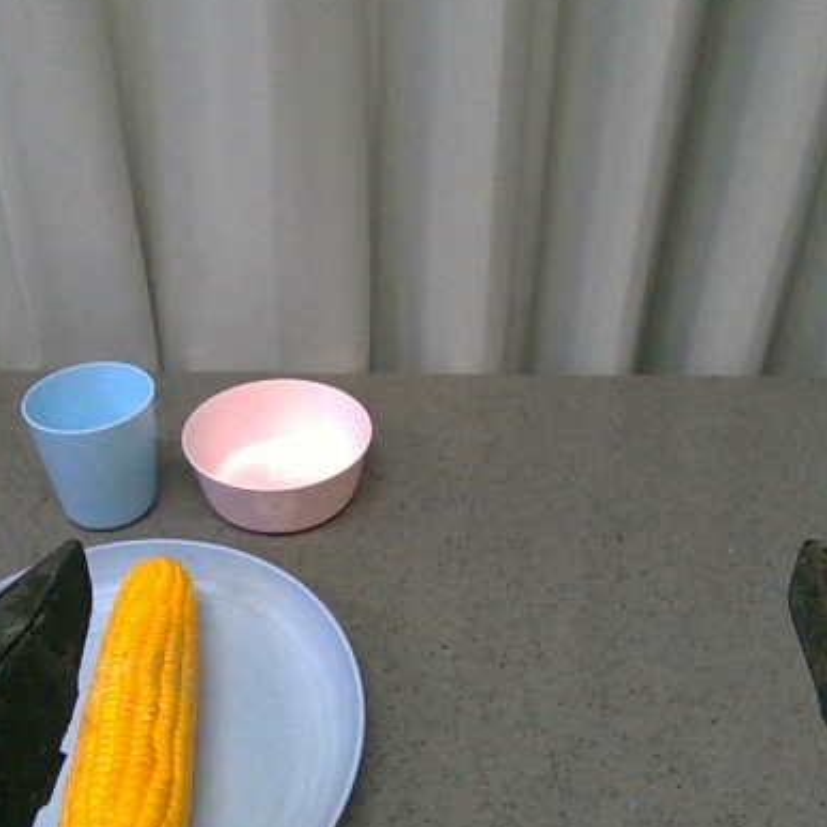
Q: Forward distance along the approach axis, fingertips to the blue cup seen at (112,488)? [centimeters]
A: 32.8
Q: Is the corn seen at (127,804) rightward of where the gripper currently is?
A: no
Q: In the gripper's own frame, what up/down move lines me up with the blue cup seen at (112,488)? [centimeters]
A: down by 24.5
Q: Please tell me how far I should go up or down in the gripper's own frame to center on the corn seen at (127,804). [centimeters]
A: down by 22.7
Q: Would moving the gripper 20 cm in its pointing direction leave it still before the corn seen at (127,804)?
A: no
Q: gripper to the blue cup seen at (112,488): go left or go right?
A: left
